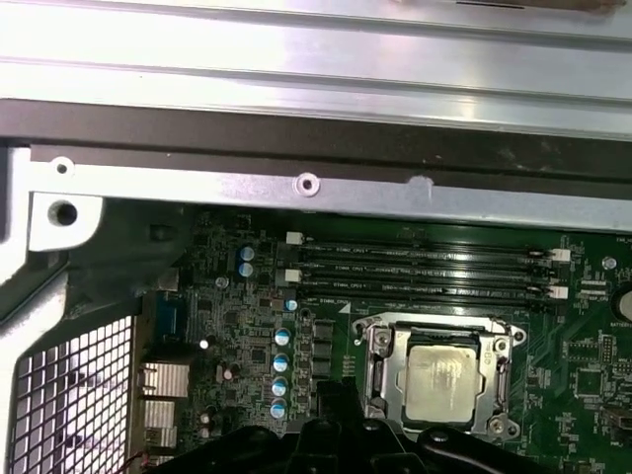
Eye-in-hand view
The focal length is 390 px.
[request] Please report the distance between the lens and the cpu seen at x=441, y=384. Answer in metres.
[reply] Roughly 0.221 m
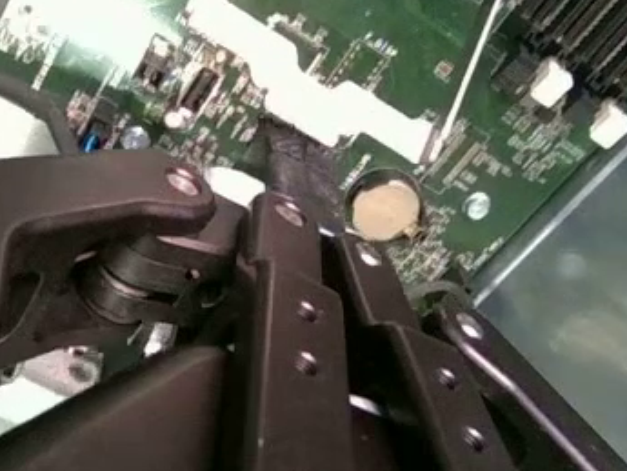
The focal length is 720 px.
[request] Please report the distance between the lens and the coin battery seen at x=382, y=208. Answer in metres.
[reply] Roughly 0.211 m
